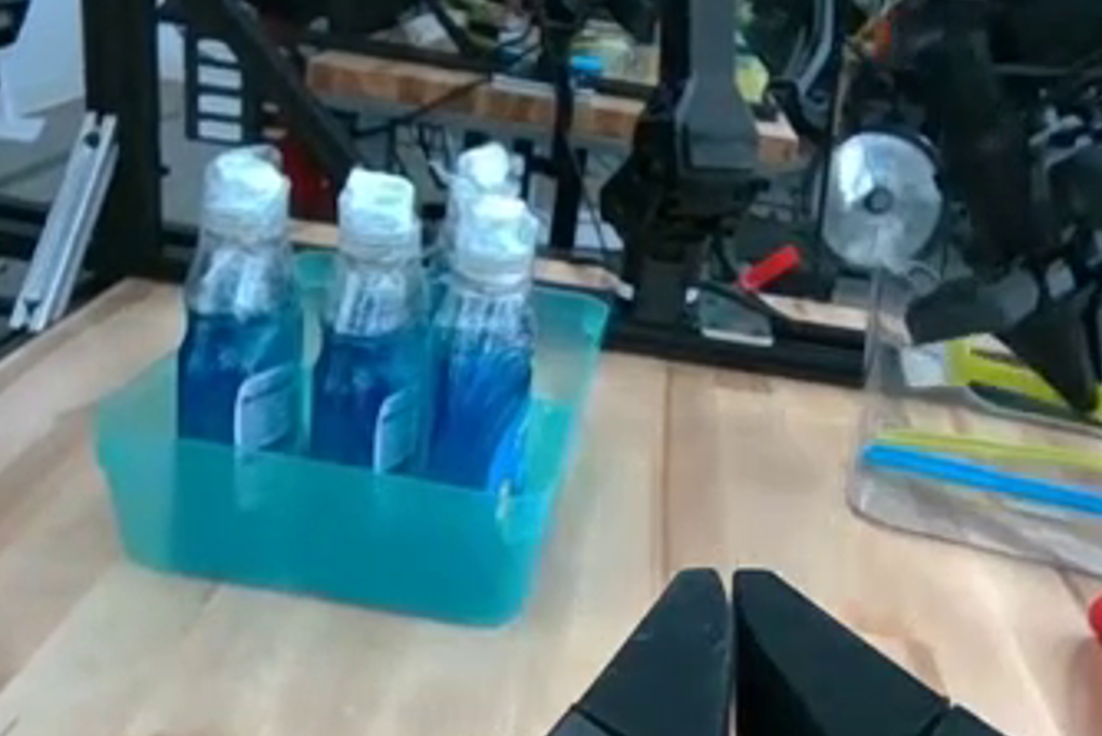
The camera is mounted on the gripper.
A ruler laid along the bottle @ column 480, row 321 would read about four inches.
